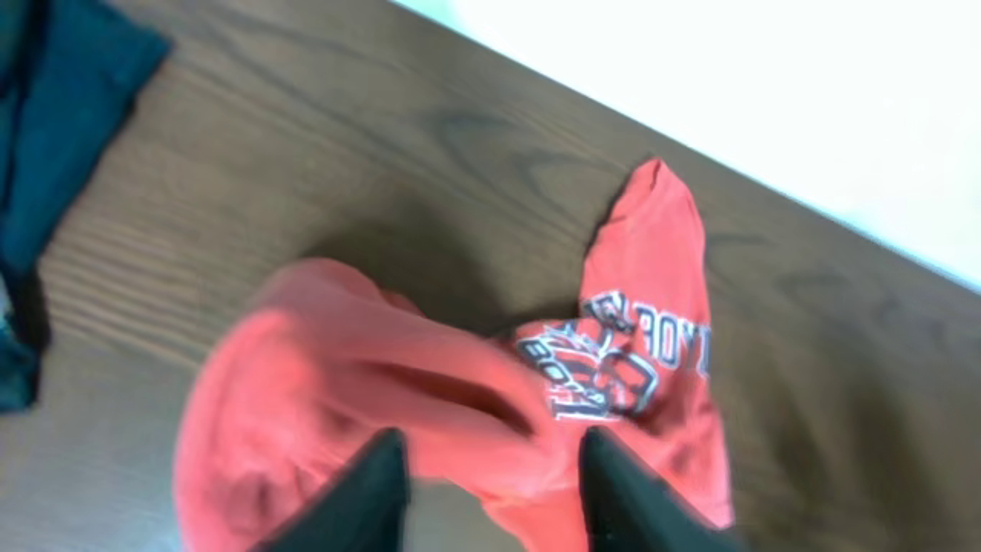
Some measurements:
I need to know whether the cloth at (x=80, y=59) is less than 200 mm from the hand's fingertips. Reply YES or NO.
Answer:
NO
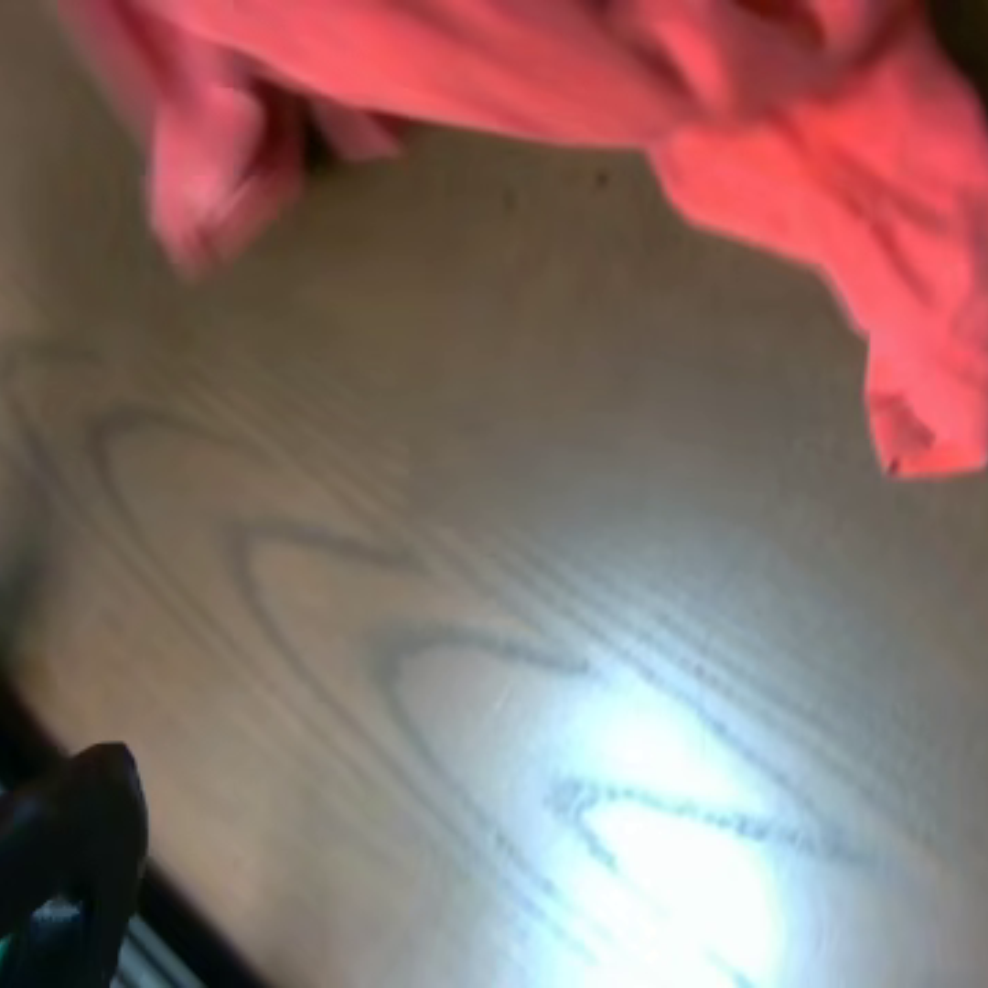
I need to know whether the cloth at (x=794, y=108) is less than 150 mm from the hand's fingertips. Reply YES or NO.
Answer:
NO
